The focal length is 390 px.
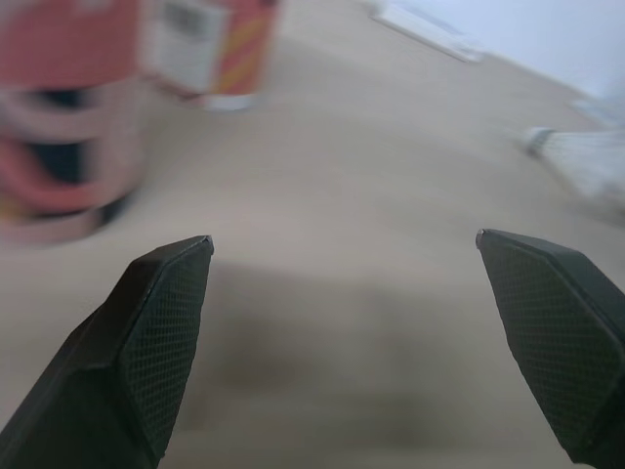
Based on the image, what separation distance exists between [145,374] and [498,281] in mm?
79

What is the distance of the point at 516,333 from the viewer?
8.4 cm

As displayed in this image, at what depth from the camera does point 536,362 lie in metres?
0.076

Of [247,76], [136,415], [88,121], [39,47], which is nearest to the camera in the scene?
[136,415]

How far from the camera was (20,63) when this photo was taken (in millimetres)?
94

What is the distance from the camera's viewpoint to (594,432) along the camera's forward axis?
6.2cm

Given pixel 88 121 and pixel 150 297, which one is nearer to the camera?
pixel 150 297

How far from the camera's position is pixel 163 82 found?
217 mm

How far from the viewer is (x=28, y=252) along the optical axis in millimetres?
120

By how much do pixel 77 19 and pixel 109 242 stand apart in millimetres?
70

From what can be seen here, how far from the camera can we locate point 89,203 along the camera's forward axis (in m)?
0.136

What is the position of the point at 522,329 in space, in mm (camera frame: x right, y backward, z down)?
(43, -81, 21)

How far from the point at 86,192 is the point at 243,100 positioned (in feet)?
0.467

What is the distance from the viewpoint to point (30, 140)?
0.361 ft

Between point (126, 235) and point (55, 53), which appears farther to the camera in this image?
point (126, 235)

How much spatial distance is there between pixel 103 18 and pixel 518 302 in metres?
0.124

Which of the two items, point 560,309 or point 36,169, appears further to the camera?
point 36,169

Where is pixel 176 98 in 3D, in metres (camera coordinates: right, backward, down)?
(-0.083, -0.224, -0.077)

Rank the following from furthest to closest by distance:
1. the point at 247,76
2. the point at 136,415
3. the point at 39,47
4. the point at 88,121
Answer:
the point at 247,76 > the point at 88,121 > the point at 39,47 > the point at 136,415

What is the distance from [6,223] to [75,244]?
22 millimetres

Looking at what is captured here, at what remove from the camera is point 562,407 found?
69mm

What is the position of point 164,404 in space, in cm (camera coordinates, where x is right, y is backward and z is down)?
(-2.8, -6.9, 3.1)

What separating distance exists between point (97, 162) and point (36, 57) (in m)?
0.039
